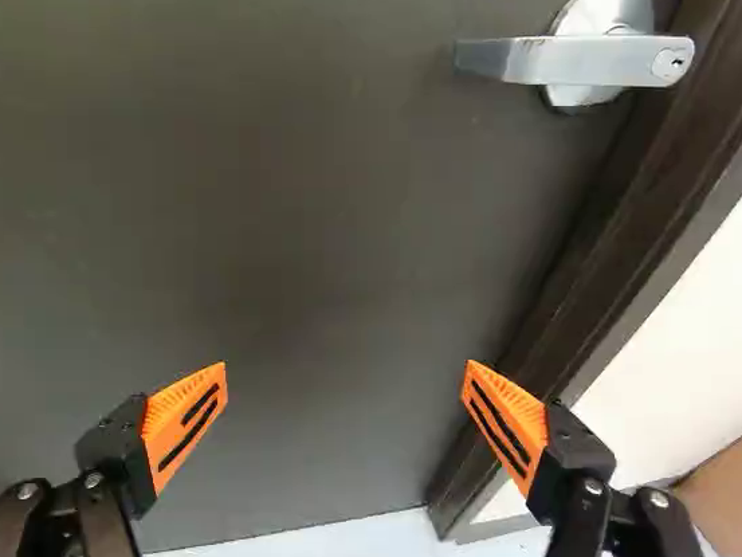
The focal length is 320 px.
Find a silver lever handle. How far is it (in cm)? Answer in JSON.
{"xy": [600, 50], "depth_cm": 18.0}
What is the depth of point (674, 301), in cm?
36.0
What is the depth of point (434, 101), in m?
0.246
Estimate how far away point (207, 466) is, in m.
0.542
